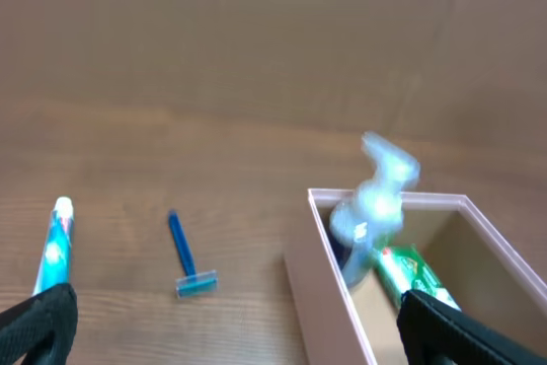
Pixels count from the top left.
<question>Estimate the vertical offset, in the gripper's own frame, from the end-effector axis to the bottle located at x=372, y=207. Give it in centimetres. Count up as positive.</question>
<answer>-7.5</answer>
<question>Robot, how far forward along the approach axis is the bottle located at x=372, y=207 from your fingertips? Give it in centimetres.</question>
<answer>18.3</answer>
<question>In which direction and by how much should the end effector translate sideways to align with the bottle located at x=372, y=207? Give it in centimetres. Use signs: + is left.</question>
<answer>-11.7</answer>
